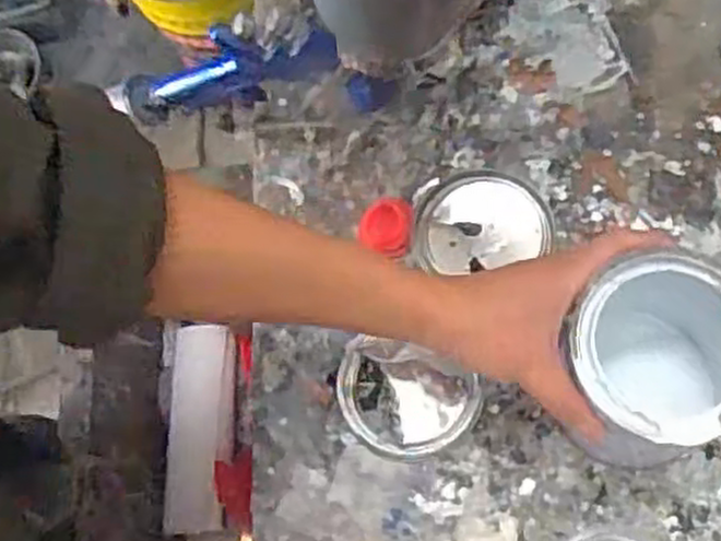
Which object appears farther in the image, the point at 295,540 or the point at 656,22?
the point at 656,22

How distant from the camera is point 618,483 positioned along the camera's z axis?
53.2 cm

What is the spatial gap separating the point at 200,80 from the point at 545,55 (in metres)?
0.262

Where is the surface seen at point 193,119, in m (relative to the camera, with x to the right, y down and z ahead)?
(-0.121, -0.112, 0.639)

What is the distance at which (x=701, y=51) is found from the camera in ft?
2.080

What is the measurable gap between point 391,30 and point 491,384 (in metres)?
0.249

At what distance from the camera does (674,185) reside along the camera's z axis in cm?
59.5

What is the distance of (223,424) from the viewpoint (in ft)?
2.662

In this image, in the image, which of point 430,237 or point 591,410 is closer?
point 591,410

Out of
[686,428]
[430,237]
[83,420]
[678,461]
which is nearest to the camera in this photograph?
[686,428]

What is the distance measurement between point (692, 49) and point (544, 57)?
11.9 cm

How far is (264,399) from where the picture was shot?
0.597 metres

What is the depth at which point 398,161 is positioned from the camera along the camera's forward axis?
2.050 feet

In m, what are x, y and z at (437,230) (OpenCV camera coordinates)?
(0.057, -0.029, 0.604)

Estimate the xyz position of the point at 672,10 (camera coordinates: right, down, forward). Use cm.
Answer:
(25.1, -21.0, 64.6)

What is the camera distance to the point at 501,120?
2.052ft

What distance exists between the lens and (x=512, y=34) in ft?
2.125

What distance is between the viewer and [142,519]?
776mm

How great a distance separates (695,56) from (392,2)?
332 mm

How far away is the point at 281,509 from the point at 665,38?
0.461 metres

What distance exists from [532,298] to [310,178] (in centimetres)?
25.3

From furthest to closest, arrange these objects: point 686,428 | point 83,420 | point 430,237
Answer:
point 83,420 > point 430,237 > point 686,428
